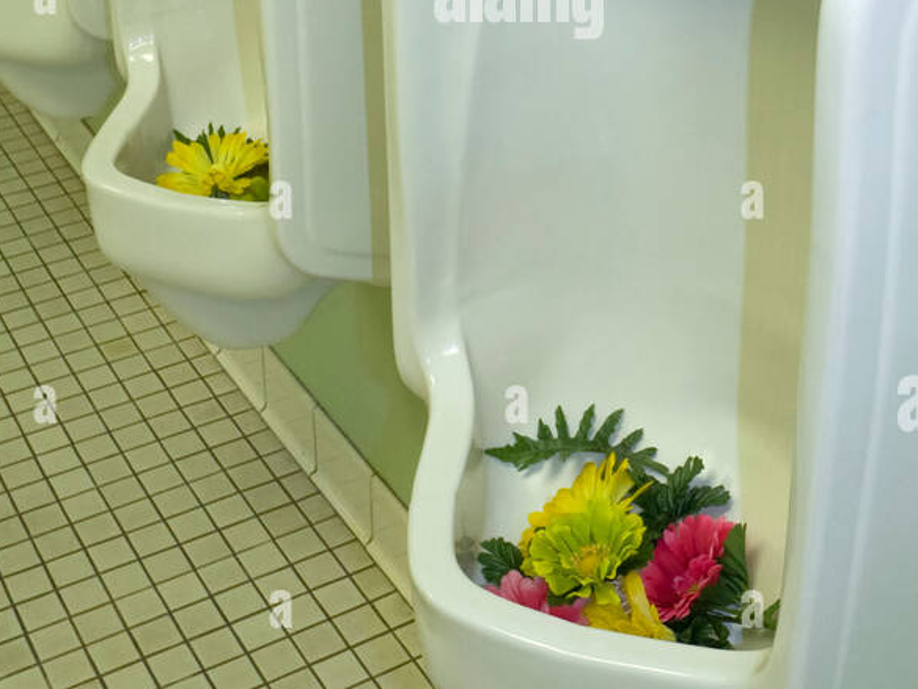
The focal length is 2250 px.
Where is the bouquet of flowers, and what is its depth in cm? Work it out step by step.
Pixel: (624, 540)
Endpoints: (486, 453), (775, 622)
Apparent span = √((775 - 486)² + (622 - 453)²) = 335 px
True span ≈ 21.0 cm
Depth = focal length × true span / apparent span = 2250 × 21.0 / 335 = 141.0 cm
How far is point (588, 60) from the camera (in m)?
1.466
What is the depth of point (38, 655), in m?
2.058
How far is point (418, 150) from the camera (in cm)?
142.1
